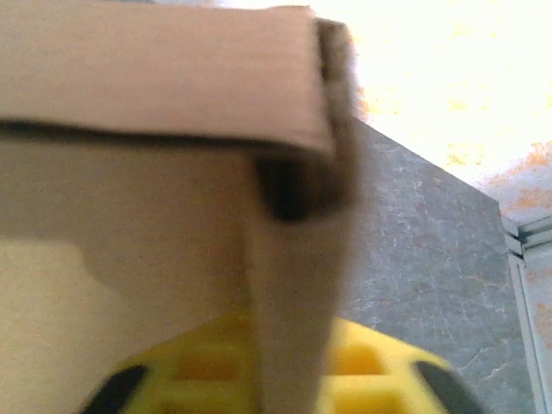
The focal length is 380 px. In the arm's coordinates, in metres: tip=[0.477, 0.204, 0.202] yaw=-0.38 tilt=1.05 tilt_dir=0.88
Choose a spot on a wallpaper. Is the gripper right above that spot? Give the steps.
Wallpaper: at (467, 38)
Where the gripper would land: (139, 365)
Gap right in the image ≈ 0.224 m
Gap up in the image ≈ 0.274 m
Image right, in the arm's axes = (cos(yaw), sin(yaw)) = (cos(-0.38), sin(-0.38)) = (0.929, -0.371)
Image up, in the arm's axes = (-sin(yaw), cos(yaw)) = (0.371, 0.929)
Move = gap right * image right + gap up * image up = 0.224 * (0.929, -0.371) + 0.274 * (0.371, 0.929) = (0.310, 0.171) m
Target = tip + move = (0.477, 0.204) + (0.310, 0.171) = (0.787, 0.375) m
Distance to move = sqrt(0.310^2 + 0.171^2) = 0.354 m
Lined up (within 0.02 m)? 0.354 >= 0.02, so no
